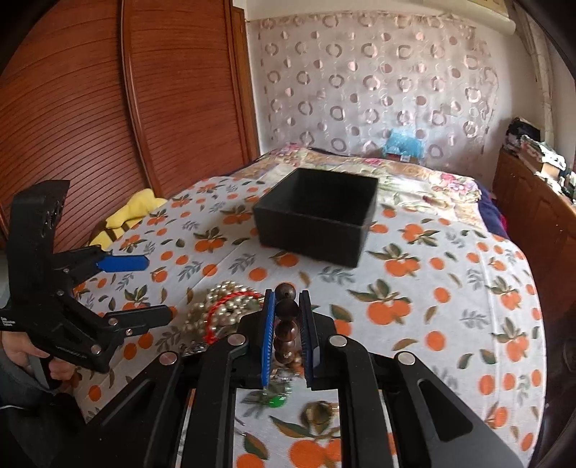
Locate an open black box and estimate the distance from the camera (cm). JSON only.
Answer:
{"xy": [317, 220], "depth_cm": 21.6}

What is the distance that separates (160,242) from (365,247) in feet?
0.997

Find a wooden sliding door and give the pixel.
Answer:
(108, 108)

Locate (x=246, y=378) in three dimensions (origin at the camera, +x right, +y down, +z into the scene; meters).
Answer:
(-0.014, 0.047, 0.065)

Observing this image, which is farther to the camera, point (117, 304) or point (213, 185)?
point (213, 185)

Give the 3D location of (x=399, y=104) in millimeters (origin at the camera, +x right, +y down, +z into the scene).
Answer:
(981, -1205, 1475)

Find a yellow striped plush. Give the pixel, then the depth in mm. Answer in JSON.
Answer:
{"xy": [122, 220], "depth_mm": 555}

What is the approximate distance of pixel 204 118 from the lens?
3.242 feet

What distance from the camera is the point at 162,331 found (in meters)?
0.192

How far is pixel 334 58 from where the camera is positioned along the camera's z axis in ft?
4.681

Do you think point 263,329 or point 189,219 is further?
point 189,219

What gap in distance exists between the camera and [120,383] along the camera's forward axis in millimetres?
138

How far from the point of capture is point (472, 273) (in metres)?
0.199

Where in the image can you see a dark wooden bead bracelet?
[286, 328]

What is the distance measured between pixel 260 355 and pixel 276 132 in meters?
2.407

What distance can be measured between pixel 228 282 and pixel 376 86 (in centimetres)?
204.5

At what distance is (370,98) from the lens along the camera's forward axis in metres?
1.555

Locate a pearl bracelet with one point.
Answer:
[220,310]

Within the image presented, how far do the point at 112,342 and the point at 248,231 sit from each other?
9.30 inches

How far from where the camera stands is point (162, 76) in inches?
26.14

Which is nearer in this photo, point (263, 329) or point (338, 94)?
point (263, 329)

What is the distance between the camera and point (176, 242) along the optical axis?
1.011 feet
